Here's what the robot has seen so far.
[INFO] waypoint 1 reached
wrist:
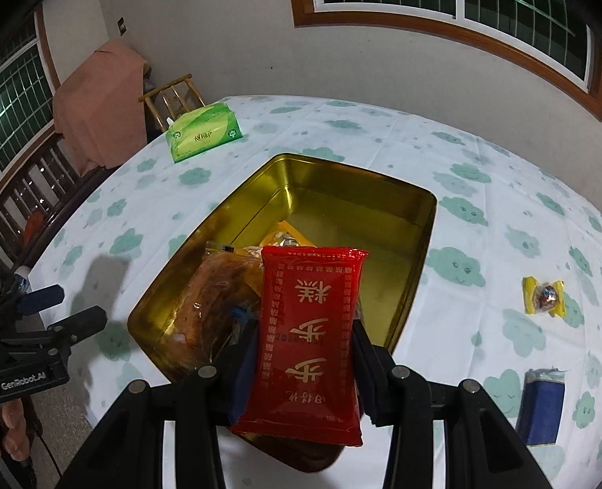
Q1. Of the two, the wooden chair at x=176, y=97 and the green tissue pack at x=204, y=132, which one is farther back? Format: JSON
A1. {"estimate": "wooden chair"}

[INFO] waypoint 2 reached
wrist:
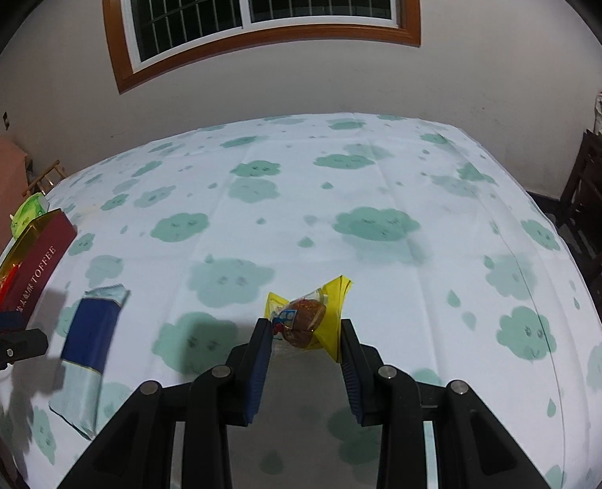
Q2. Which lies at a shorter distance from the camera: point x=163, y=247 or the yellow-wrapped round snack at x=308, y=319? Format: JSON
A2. {"estimate": "yellow-wrapped round snack at x=308, y=319"}

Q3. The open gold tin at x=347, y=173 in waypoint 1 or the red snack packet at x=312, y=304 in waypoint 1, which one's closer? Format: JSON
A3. {"estimate": "red snack packet"}

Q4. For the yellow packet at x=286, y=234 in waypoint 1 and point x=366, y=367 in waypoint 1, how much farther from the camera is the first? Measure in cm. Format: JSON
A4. {"estimate_cm": 13.8}

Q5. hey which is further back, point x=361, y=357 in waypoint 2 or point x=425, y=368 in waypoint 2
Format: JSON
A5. {"estimate": "point x=425, y=368 in waypoint 2"}

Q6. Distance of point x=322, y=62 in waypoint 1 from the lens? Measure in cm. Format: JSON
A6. {"estimate_cm": 96.8}

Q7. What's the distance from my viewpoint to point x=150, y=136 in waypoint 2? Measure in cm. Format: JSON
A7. {"estimate_cm": 109.6}

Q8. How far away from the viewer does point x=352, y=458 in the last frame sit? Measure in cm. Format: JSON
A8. {"estimate_cm": 8.3}

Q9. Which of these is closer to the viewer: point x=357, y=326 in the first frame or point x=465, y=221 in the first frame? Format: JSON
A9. {"estimate": "point x=357, y=326 in the first frame"}

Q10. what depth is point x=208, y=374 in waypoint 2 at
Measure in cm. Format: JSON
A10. {"estimate_cm": 6.9}

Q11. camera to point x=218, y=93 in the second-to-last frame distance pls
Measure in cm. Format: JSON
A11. {"estimate_cm": 137.9}

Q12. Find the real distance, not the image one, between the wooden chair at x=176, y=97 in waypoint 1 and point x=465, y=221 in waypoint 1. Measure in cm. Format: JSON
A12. {"estimate_cm": 177.5}

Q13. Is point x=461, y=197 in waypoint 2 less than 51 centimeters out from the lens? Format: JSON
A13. {"estimate": true}

